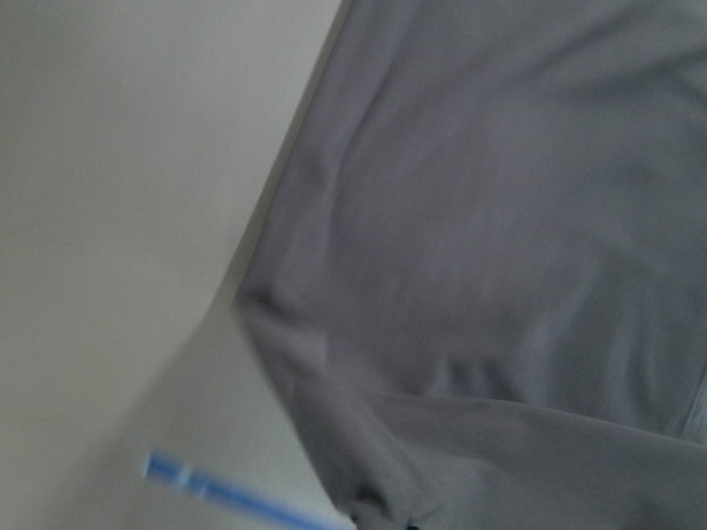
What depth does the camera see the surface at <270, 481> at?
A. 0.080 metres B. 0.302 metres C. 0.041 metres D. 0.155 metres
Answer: B
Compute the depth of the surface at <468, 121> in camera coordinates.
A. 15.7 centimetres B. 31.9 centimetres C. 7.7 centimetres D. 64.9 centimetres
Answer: B
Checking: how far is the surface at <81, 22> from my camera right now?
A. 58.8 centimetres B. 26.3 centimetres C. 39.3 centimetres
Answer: B
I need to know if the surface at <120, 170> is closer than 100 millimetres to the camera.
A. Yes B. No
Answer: B
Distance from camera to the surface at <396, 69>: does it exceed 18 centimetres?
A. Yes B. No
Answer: A
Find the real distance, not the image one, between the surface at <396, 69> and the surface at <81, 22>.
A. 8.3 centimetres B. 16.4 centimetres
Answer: B
